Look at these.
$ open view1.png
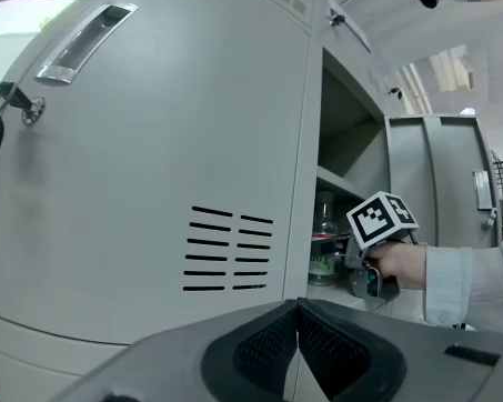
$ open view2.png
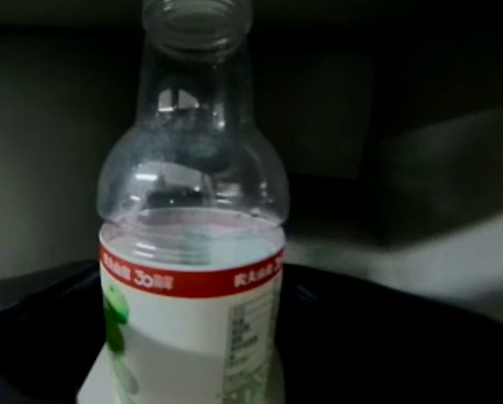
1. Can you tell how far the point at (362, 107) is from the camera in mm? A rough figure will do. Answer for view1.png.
~329 mm.
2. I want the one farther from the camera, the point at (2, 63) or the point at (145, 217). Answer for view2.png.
The point at (2, 63).
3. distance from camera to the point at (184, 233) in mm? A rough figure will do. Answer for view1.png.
~112 mm.
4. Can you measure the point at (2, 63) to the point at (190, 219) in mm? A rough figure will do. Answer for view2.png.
~168 mm.
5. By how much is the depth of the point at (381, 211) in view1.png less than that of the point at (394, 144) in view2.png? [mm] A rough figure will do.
57 mm.
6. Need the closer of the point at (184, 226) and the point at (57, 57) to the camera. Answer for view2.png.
The point at (184, 226).
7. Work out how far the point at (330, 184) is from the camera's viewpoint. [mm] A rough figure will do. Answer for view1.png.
~278 mm.
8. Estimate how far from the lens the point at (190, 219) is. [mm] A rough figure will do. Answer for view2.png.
~62 mm.
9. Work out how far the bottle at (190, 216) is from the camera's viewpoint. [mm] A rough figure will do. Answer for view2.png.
~62 mm.
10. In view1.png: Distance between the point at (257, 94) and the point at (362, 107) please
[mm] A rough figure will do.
~340 mm.
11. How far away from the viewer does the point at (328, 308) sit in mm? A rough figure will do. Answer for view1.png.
~79 mm.
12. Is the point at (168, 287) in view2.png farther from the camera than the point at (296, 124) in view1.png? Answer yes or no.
No.
